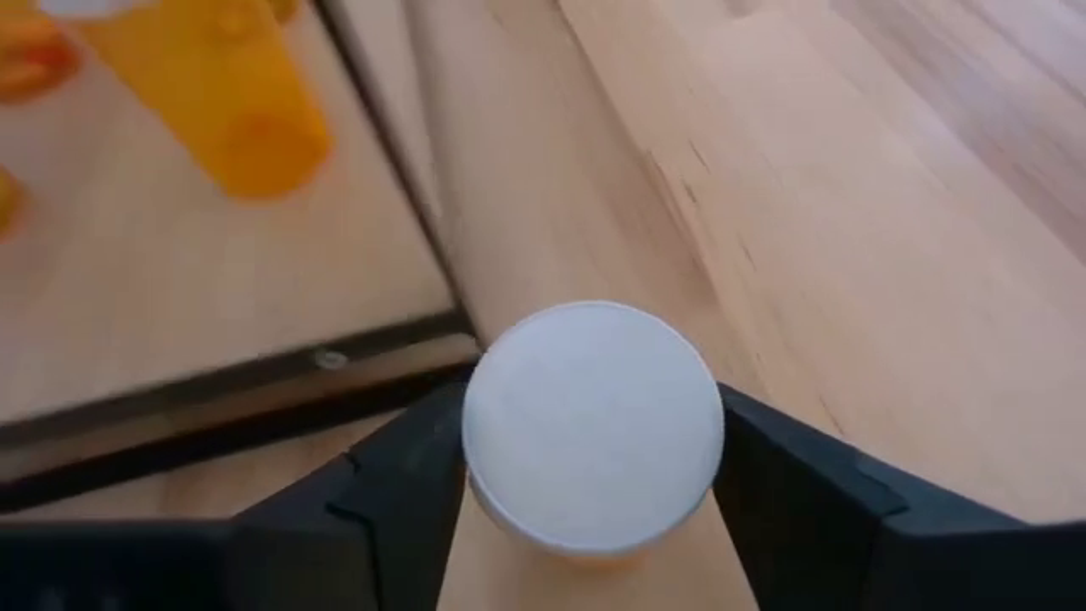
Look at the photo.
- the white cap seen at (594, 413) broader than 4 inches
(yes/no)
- no
